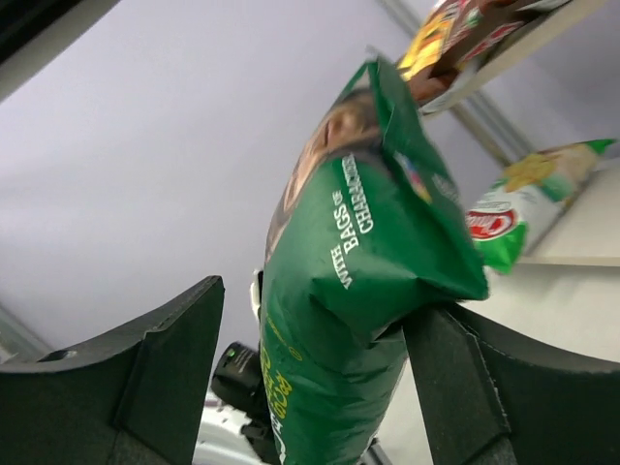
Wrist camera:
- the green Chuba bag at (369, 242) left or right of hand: right
